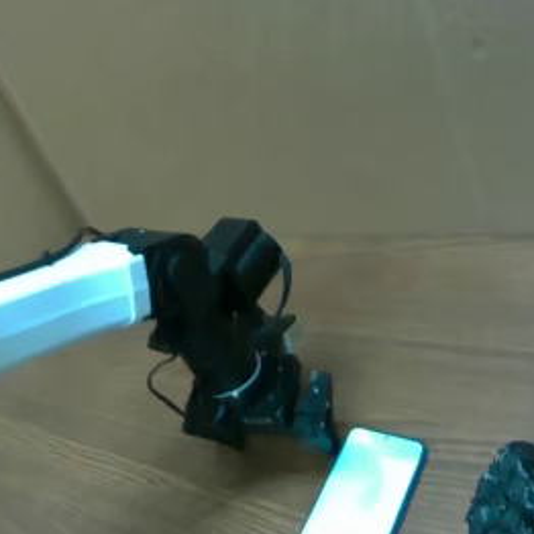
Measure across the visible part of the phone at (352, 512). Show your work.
True span ≈ 7.1 cm
Edges: (319, 499), (396, 530)
Apparent span = sqrt((396 - 319)^2 + (530 - 499)^2) = 83 px
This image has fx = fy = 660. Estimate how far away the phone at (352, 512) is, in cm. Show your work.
Distance from the camera = focal length * true span / apparent span = 660 * 7.1 / 83 = 56.5 cm
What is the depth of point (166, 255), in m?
0.489
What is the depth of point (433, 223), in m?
0.781
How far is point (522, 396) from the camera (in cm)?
58.0
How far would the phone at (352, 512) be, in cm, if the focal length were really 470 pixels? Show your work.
Distance from the camera = focal length * true span / apparent span = 470 * 7.1 / 83 = 40.2 cm
